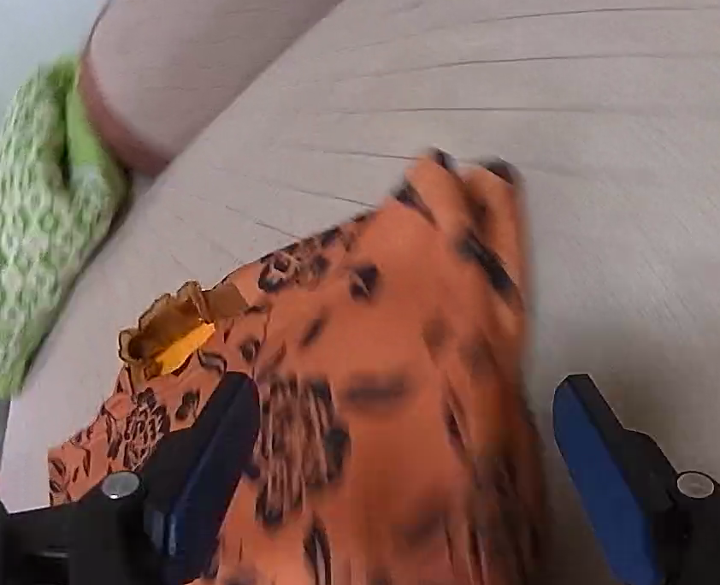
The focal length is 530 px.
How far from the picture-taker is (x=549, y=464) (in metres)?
0.175

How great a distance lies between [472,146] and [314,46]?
0.315 meters

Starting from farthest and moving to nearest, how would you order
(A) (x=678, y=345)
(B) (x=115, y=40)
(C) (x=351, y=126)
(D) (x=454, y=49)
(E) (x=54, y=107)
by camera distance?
(E) (x=54, y=107) > (B) (x=115, y=40) > (C) (x=351, y=126) > (D) (x=454, y=49) > (A) (x=678, y=345)

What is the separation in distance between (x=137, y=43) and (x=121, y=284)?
0.323m

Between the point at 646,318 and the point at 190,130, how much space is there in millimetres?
652

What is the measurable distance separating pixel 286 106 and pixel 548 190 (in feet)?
1.068

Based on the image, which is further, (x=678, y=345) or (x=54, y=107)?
(x=54, y=107)

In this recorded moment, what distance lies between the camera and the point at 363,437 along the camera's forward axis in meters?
0.212

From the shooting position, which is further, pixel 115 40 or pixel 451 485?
pixel 115 40

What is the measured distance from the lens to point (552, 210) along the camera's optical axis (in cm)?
21.9

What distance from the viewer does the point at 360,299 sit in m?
0.251

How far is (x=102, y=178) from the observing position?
68.3cm

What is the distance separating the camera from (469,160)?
270mm

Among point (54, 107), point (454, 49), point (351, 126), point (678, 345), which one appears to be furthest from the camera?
point (54, 107)

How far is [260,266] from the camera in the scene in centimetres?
34.5

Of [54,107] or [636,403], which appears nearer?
[636,403]

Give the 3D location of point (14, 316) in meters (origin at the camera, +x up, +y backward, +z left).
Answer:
(-0.054, -0.723, 0.561)

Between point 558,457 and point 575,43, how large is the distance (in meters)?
0.213

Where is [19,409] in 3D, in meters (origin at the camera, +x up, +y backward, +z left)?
(-0.234, -0.823, 0.637)

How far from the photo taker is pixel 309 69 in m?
0.486

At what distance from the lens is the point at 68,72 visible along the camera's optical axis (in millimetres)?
798

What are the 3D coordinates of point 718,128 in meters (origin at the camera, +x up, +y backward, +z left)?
(0.063, -0.171, -0.146)

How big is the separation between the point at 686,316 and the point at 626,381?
3.2 cm
